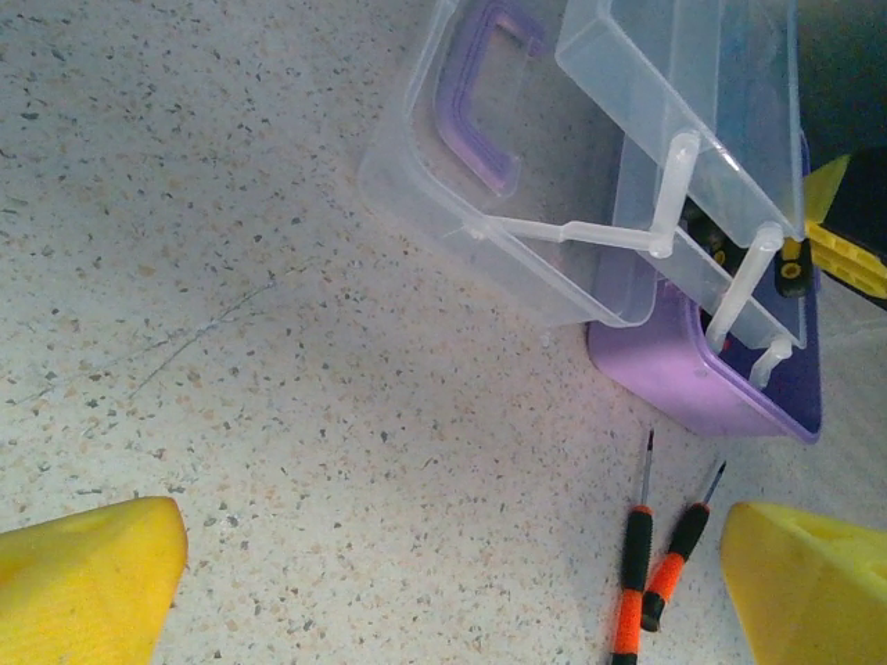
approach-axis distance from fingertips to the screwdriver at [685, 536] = 17.0 cm
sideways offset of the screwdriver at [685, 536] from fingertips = Right: 14.4 cm
